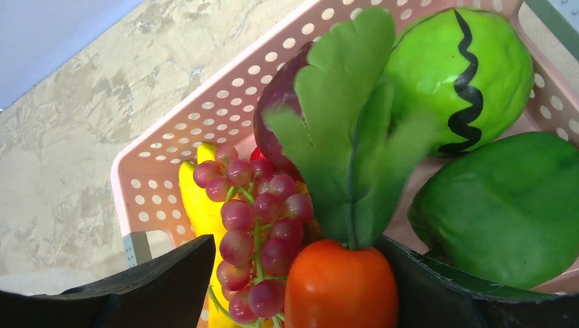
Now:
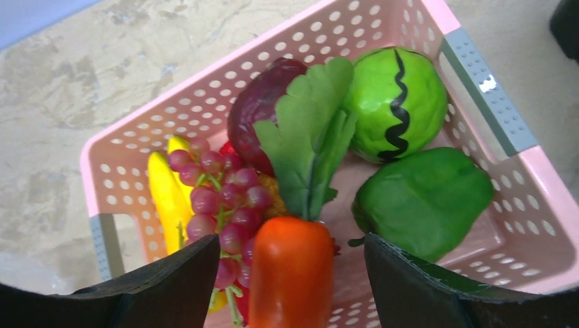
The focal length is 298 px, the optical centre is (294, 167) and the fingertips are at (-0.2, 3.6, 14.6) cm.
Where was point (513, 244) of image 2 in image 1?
out of view
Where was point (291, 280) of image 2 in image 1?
out of view
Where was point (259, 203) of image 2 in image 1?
[301, 214]
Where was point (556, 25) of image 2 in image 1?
out of view
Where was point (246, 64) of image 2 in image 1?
[270, 55]
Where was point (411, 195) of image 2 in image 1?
[491, 201]
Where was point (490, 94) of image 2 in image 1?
out of view
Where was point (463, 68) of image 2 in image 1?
[562, 19]
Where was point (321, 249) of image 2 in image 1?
[376, 285]
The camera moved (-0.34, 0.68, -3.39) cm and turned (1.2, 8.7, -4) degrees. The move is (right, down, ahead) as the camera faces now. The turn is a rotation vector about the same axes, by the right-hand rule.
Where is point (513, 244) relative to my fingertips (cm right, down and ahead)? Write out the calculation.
In image 1: out of view, so can't triangulate
Depth by eye ≈ 20.4 cm
Right of the camera ≈ 15.2 cm
Down from the camera ≈ 5.3 cm
Offset = (right, down, depth) − fingertips = (15.2, 5.3, 20.4) − (-0.2, 3.6, 14.6) = (15.4, 1.7, 5.8) cm
Would closing now pinch that exact spot? no
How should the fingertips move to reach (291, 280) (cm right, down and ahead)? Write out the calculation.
In image 1: out of view, so can't triangulate
Depth by eye ≈ 13.4 cm
Right of the camera = (x − centre x) × depth ÷ focal length = (291 − 294) × 13.4 ÷ 298 = -0.1 cm
Down from the camera = (y − centre y) × depth ÷ focal length = (280 − 167) × 13.4 ÷ 298 = 5.1 cm
Offset = (right, down, depth) − fingertips = (-0.1, 5.1, 13.4) − (-0.2, 3.6, 14.6) = (0.1, 1.5, -1.2) cm
Would closing now pinch that exact spot? yes
